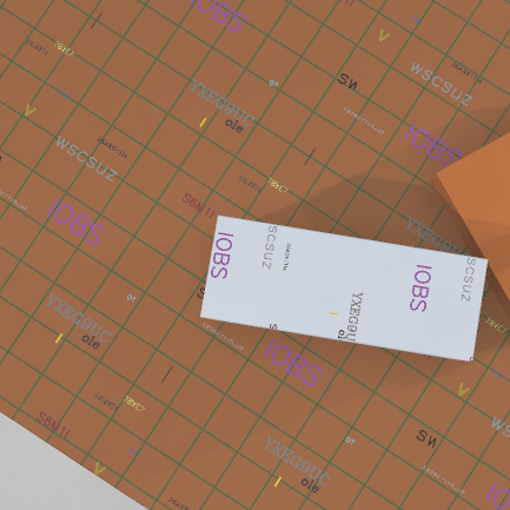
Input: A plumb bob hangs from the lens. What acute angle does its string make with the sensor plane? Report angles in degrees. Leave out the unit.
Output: 82
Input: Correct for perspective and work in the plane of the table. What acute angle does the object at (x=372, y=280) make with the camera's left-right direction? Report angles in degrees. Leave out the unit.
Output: 10
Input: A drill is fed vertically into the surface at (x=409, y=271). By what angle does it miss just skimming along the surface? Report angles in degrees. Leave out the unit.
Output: 90
